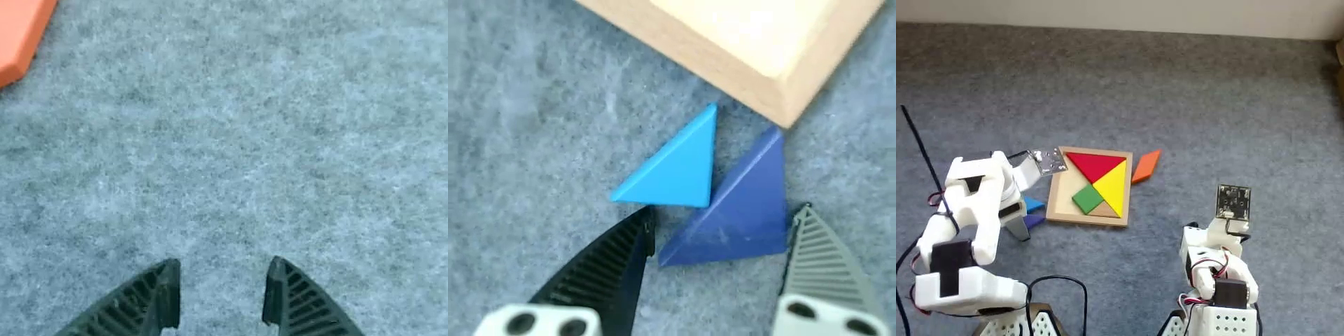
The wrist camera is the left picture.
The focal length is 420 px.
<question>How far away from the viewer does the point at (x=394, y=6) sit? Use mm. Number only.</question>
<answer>177</answer>
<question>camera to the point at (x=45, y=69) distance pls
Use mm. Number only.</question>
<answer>170</answer>
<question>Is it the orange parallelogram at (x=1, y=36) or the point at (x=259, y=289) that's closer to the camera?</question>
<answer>point at (x=259, y=289)</answer>
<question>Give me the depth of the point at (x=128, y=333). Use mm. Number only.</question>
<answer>94</answer>
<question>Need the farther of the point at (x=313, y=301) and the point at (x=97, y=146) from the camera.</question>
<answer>point at (x=97, y=146)</answer>
